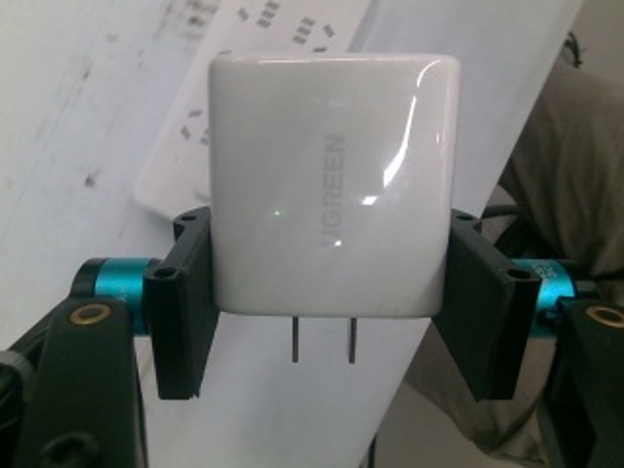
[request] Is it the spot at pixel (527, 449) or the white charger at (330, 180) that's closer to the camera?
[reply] the white charger at (330, 180)
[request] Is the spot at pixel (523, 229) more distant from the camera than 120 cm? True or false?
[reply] false
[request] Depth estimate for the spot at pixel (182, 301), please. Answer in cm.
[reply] 8 cm
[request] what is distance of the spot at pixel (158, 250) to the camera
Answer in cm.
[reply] 29 cm
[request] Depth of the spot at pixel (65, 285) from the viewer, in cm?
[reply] 28 cm
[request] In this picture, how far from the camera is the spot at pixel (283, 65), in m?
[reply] 0.09 m
